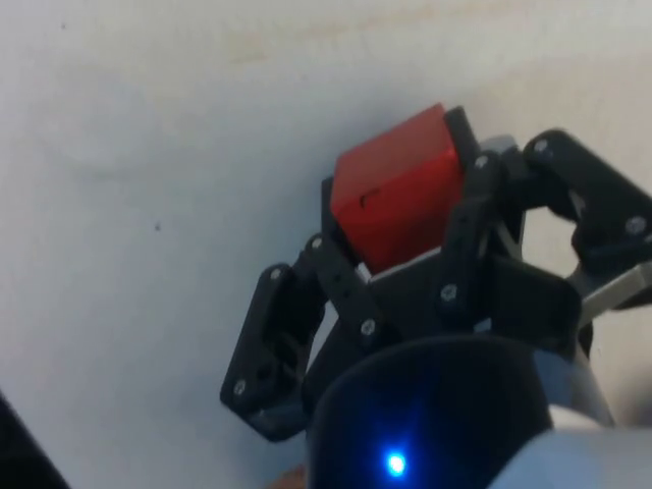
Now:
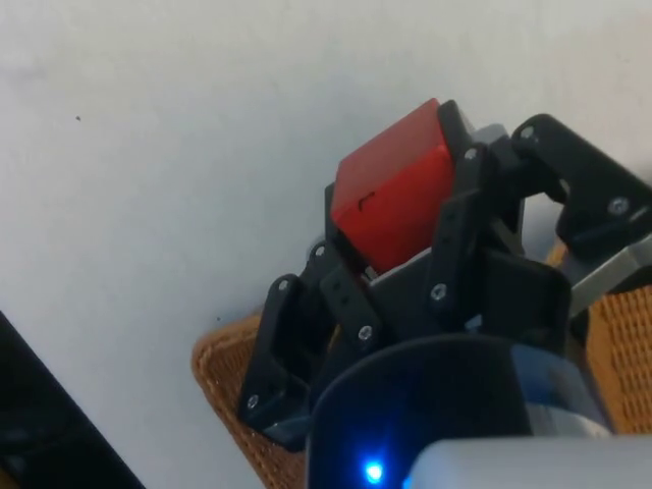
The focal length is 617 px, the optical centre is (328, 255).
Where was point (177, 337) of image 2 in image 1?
[220, 457]
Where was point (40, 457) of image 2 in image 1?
out of view
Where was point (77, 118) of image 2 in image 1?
[158, 228]
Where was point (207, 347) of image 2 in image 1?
out of view
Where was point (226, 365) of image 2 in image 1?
out of view
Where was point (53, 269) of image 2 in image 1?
[87, 377]
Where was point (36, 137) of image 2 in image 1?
[100, 241]
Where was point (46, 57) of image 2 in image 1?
[134, 160]
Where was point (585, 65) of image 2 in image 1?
out of view
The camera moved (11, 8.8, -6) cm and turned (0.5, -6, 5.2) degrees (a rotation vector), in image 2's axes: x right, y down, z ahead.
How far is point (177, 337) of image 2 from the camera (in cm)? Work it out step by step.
In image 1: (220, 457)
Lens distortion: small
With the camera's turn undone = (220, 457) rotated by (-0.5, 6, -5.2) degrees = (304, 467)
Parallax in y = 467 - 337 = 130 px
Pixels from centre = 467 - 255 = 212 px
Depth = (focal length × move down - pixels from centre × move ahead) / parallax = (617 × 8.8 - 212 × (-6)) / 130 = (5429.6 - (-1272)) / 130 = 6701.6 / 130 = 51.6 cm
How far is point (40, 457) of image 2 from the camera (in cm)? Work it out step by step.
In image 1: out of view, so can't triangulate
Estimated depth ≈ 175.9 cm
